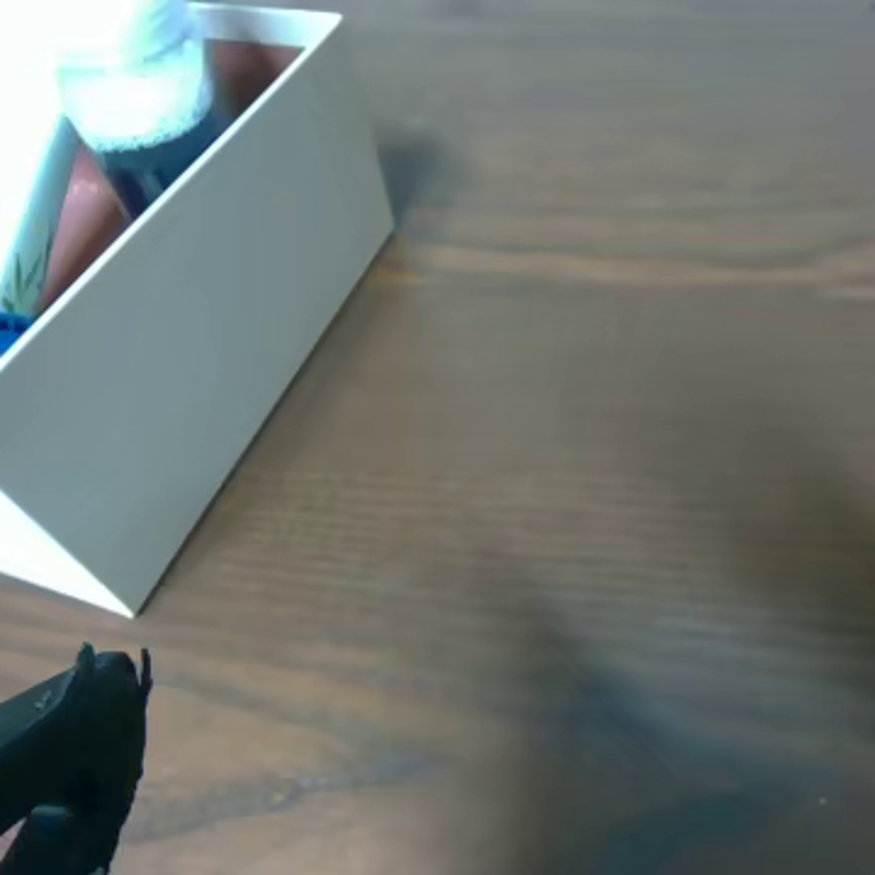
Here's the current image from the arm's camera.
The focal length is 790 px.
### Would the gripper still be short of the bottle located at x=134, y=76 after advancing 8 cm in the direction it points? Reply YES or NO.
YES

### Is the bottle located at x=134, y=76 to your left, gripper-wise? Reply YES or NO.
YES

